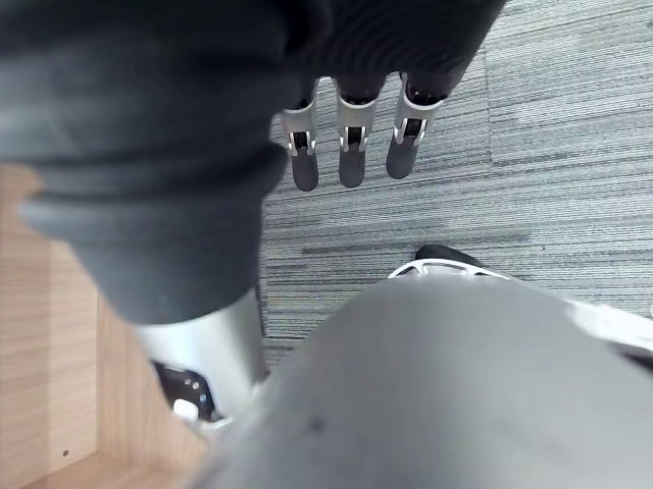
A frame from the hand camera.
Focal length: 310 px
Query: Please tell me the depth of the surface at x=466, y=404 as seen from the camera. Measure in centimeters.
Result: 8.6 cm
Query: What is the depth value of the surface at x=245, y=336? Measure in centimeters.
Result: 7.6 cm
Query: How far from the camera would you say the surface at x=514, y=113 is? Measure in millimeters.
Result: 553 mm
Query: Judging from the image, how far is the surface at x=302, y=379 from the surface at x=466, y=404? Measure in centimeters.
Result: 4.6 cm
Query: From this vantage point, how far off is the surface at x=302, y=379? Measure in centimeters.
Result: 8.6 cm
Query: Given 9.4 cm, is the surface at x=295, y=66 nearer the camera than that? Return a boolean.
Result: true
